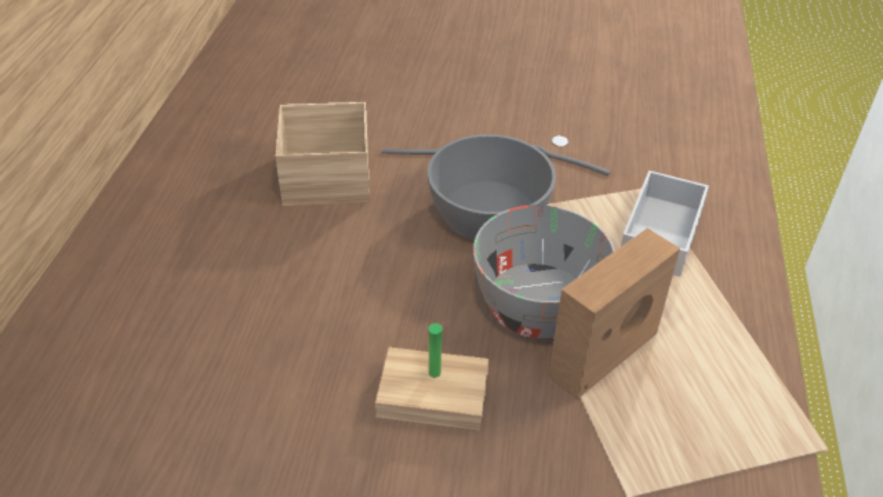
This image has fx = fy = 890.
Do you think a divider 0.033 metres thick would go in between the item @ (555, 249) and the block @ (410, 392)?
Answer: Yes.
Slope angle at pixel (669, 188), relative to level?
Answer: 90 degrees.
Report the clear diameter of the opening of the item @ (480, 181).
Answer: 0.147 metres.
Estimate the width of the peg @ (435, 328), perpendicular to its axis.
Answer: 0.013 metres.
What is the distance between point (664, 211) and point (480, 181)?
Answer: 0.235 metres.
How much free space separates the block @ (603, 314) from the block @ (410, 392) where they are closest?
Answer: 0.063 metres.
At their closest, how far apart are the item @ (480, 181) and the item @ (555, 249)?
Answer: 0.008 metres.
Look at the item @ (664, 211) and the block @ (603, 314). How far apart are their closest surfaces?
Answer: 0.081 metres.
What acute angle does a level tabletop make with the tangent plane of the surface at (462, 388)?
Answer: 0 degrees.
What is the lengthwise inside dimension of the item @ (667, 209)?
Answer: 0.123 metres.
